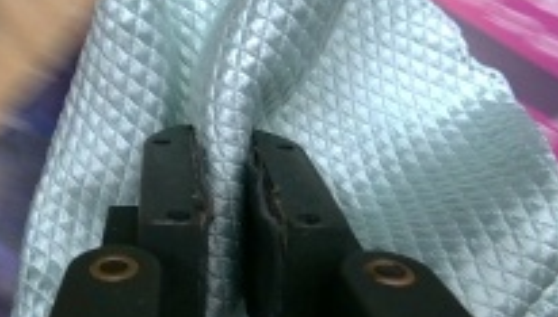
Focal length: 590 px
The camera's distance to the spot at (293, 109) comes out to 11cm.
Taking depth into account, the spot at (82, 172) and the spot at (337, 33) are 5cm apart.
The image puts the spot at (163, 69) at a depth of 9cm.
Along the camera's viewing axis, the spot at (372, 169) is 11cm out.
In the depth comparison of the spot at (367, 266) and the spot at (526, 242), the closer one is the spot at (367, 266).
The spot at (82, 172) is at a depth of 9cm.
